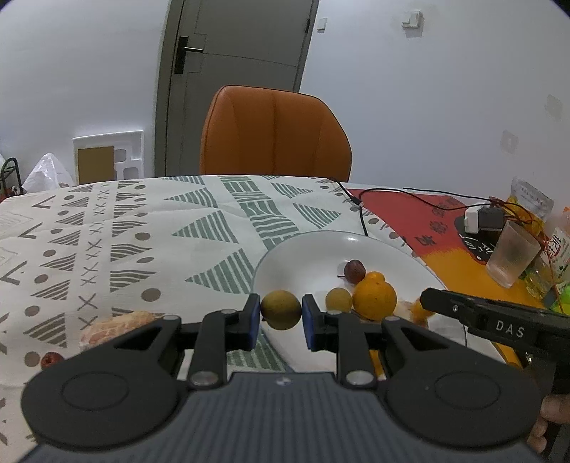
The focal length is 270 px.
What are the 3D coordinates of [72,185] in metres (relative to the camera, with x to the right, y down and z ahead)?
(-1.205, -0.303, 1.144)

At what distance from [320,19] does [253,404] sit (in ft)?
5.96

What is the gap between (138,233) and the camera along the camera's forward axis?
277 mm

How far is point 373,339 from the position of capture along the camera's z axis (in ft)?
0.31

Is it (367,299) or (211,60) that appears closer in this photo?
(367,299)

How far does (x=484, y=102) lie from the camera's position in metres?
0.56

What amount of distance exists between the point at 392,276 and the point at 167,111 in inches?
59.12

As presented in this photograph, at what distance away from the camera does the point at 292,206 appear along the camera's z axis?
0.40 m

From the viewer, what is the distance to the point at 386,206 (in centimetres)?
50.5

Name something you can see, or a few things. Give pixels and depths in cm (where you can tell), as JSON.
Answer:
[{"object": "charger", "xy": [481, 221], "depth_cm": 46.9}, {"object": "plastic cup", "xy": [511, 256]}, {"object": "brown-red jujube", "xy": [355, 271], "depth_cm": 26.5}, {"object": "white plate", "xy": [303, 246], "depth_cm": 26.9}, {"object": "orange chair", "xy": [274, 132], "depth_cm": 72.3}, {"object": "round yellow-green fruit", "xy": [281, 303], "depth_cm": 13.5}]

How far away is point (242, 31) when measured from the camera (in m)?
1.18

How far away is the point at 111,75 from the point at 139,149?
49.5 centimetres

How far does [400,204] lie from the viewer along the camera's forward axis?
21.12 inches

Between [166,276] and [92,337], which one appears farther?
[166,276]

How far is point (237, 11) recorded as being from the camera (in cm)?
108.6

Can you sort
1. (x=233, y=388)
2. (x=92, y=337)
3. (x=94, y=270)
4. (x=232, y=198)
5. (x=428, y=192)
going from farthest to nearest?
(x=428, y=192) → (x=232, y=198) → (x=94, y=270) → (x=92, y=337) → (x=233, y=388)

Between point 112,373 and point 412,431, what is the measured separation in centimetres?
7.3

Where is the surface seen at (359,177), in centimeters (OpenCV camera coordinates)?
(35.7, -28.1, 118.5)
